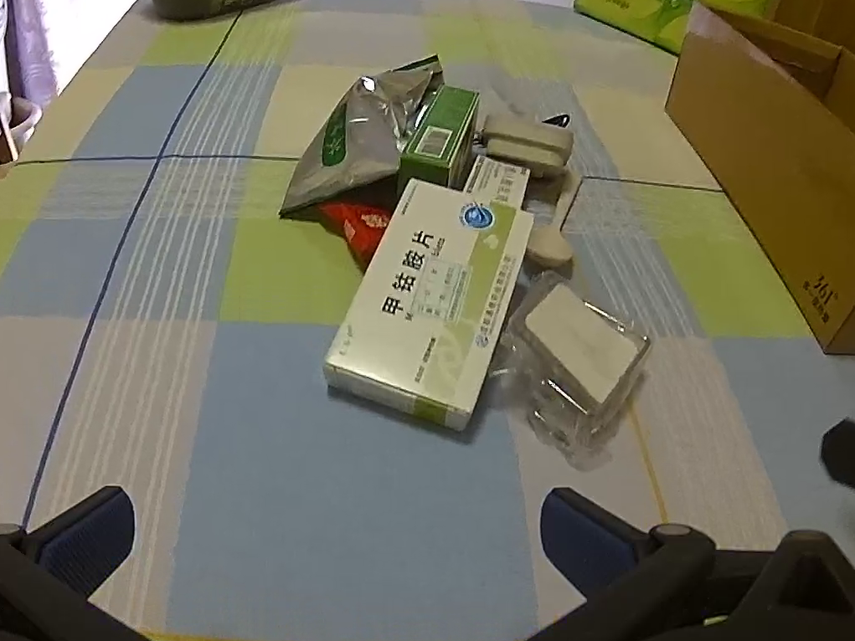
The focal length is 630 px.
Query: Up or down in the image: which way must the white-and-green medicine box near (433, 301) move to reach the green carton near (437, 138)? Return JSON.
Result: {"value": "up"}
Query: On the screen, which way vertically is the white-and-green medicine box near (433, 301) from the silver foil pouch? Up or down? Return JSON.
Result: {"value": "down"}
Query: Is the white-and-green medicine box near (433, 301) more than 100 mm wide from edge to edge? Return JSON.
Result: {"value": false}
